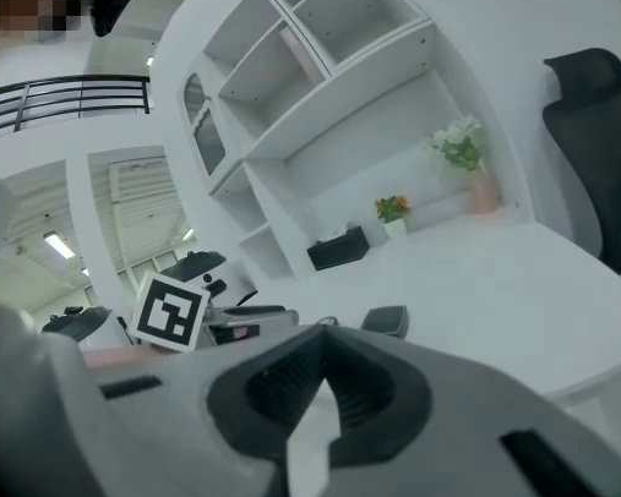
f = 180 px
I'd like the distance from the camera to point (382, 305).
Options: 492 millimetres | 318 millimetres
318 millimetres

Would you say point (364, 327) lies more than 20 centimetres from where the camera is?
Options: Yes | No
Yes

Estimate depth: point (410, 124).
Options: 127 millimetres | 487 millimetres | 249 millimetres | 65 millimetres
487 millimetres

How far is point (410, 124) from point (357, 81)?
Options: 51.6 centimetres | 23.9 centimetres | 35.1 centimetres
23.9 centimetres

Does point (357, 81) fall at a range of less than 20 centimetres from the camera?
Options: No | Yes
No

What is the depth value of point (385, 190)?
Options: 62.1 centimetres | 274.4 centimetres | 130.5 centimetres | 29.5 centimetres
62.1 centimetres

